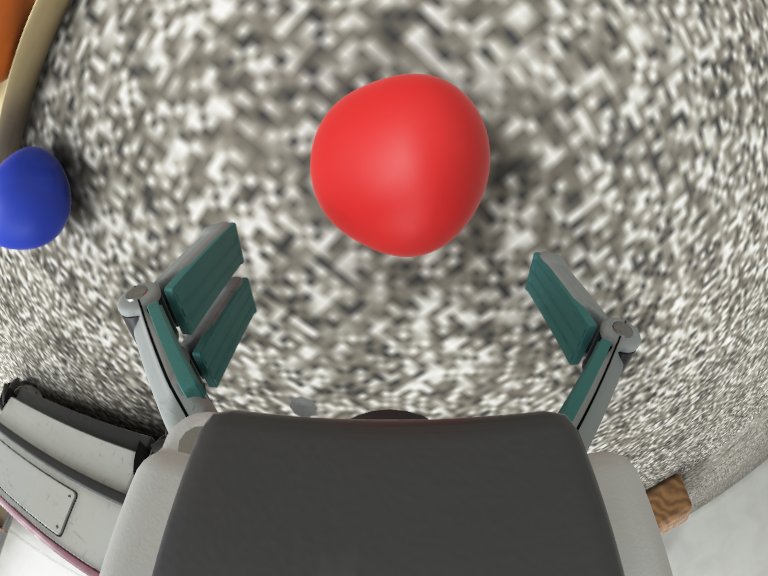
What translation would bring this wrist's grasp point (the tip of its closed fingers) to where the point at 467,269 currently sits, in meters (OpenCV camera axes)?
(0.053, -0.004, 0.077)

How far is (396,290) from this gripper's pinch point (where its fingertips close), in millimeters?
89

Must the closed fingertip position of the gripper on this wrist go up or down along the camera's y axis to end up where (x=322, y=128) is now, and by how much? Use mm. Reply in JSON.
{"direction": "up", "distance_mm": 56}

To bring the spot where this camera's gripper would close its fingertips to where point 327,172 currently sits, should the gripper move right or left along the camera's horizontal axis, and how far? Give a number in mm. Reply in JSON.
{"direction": "left", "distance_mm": 23}

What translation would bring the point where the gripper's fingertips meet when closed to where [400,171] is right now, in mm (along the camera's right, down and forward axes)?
(4, -29, -31)

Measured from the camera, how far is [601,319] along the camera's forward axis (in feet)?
0.297

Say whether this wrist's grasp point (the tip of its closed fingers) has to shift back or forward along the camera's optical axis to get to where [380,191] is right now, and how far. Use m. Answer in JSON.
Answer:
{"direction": "back", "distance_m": 0.025}

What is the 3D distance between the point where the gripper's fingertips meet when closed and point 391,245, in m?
0.012

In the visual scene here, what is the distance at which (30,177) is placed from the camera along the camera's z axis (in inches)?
4.65

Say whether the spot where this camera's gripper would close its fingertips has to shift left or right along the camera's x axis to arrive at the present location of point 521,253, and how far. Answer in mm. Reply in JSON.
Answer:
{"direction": "right", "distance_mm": 88}

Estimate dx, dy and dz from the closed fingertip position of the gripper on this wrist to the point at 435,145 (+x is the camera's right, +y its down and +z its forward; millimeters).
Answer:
(15, -37, -36)

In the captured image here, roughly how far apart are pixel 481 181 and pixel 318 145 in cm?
6.5

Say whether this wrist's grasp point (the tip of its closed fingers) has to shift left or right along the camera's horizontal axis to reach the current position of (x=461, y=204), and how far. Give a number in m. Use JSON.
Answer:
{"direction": "right", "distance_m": 0.026}

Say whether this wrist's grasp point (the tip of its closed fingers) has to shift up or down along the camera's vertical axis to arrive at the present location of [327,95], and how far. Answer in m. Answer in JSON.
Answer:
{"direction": "up", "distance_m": 0.093}

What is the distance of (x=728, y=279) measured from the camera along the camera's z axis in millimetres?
205

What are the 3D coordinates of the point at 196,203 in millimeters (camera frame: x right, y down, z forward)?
(-121, -54, 185)

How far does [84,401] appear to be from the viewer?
0.358m

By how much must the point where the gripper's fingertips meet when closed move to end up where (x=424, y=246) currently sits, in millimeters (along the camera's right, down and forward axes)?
(14, -8, -10)

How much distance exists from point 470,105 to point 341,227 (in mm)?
71

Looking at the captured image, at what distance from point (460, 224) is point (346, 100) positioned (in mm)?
65
